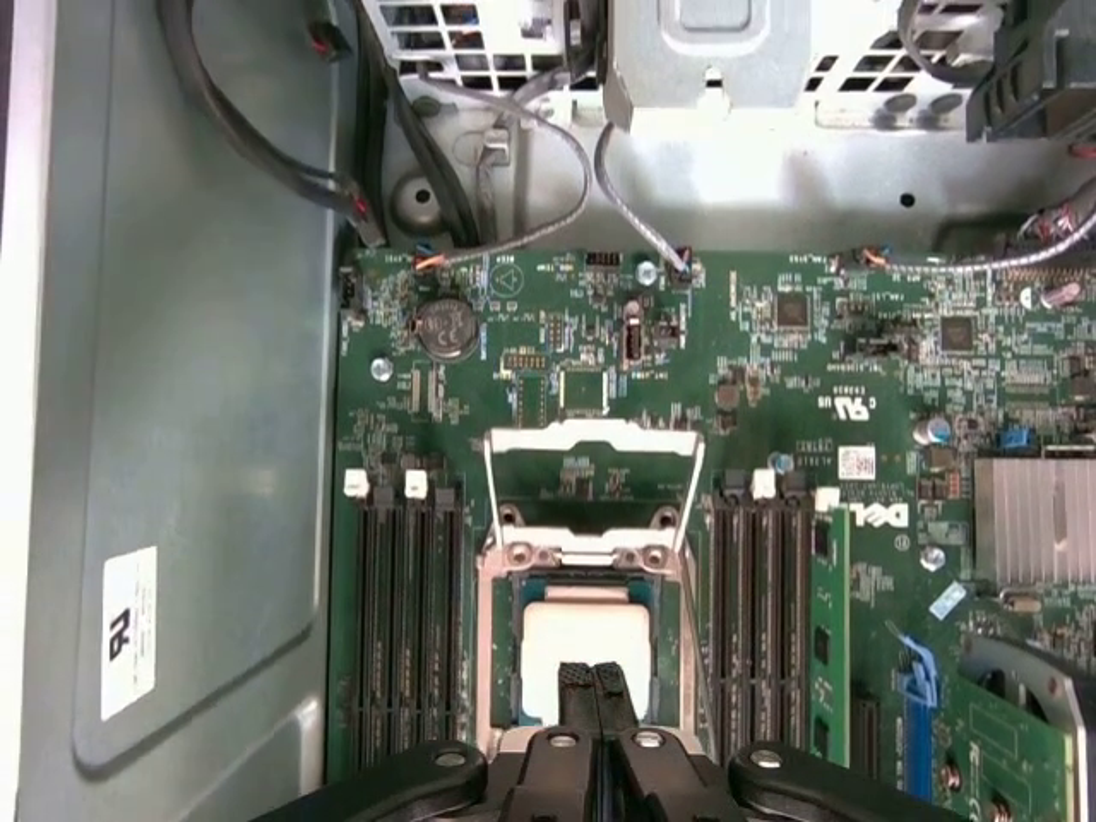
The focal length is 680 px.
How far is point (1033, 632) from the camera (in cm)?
23.3
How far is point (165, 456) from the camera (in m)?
0.146
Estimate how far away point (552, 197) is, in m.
0.262
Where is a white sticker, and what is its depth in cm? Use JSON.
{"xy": [131, 572], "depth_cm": 13.5}
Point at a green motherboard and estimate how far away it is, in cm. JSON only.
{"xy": [881, 415], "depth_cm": 23.8}
